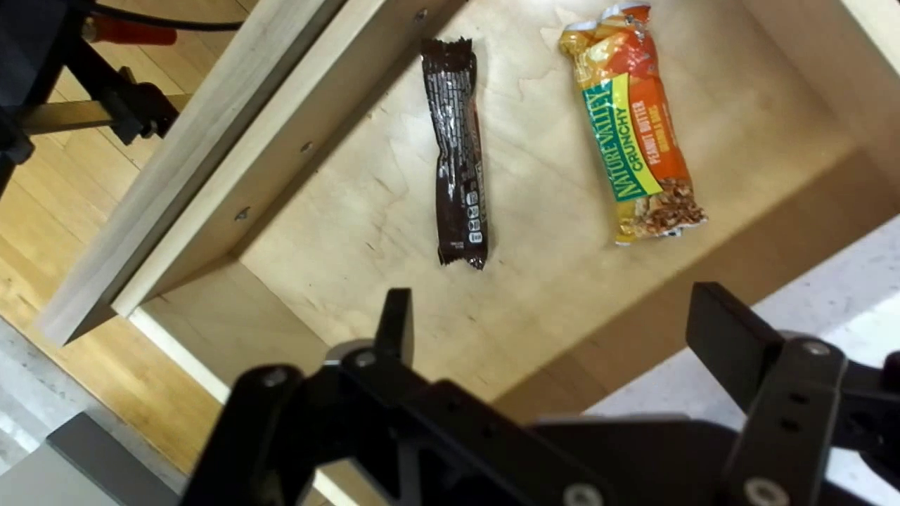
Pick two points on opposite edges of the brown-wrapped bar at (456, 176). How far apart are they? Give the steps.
True size ≈ 12.7 cm
Edge pixels: (447, 42), (462, 259)
Apparent size = √((462 - 447)² + (259 - 42)²) = 218 px
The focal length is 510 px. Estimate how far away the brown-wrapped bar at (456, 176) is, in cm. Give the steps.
Depth = focal length · true size / apparent size = 510 · 12.7 / 218 = 29.7 cm
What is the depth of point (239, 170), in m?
0.253
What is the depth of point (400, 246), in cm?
35.1
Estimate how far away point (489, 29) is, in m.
0.292
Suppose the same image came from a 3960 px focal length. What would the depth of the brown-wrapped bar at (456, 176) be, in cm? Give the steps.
Depth = focal length · true size / apparent size = 3960 · 12.7 / 218 = 230.7 cm
